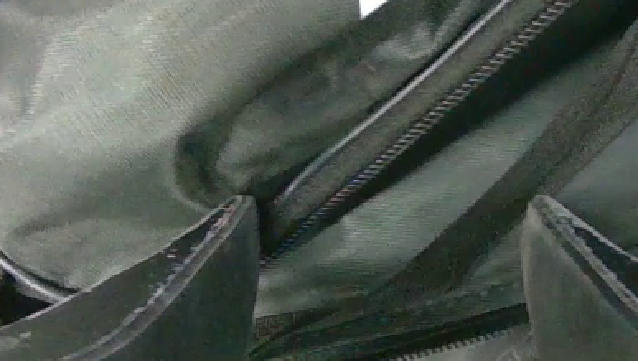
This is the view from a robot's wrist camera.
> How far away does point column 216, row 346 sit from the point where this was shot, in centimeters?
11.1 centimetres
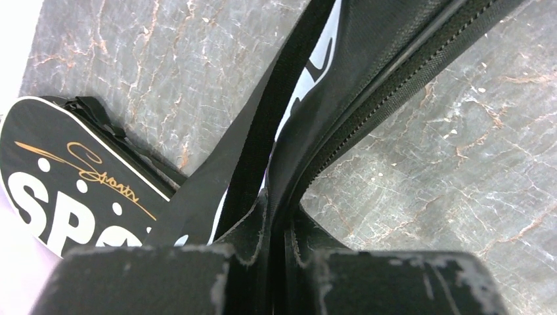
> How far away does point column 401, row 191 sit from the point where this was shot, in centimeters?
22.7 centimetres
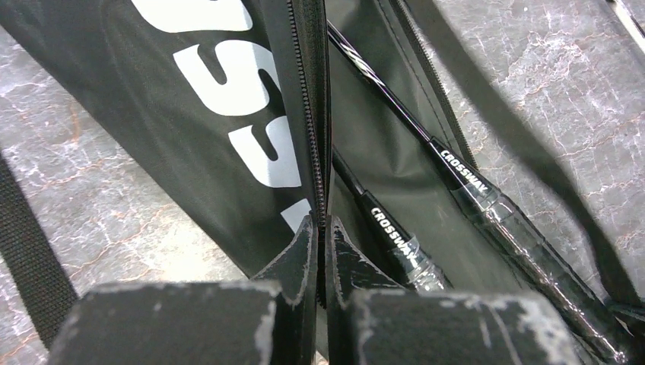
> How far away does point column 389, row 194 sit from the point where this was shot, in centimeters?
19.8 centimetres
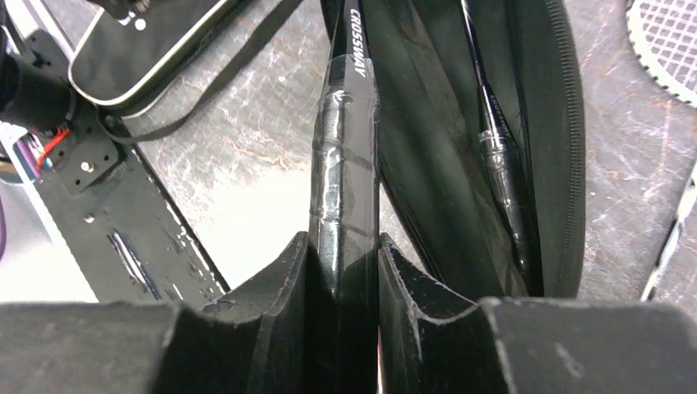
> How far away does point column 239, row 229 sit from the point where this was shot, in centimeters?
33.8 centimetres
